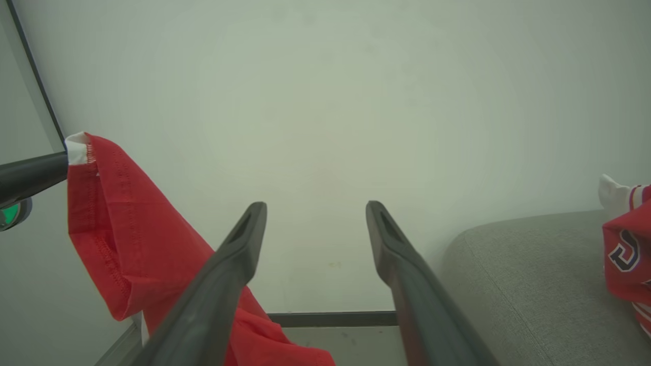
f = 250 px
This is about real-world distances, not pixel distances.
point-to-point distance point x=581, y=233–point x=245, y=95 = 67.1 cm
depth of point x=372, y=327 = 69.6 cm
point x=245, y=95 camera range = 55.6 cm
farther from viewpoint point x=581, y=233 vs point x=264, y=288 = point x=264, y=288
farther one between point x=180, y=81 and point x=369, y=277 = point x=369, y=277
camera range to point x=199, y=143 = 60.3 cm
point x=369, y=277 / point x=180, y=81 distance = 65.8 cm
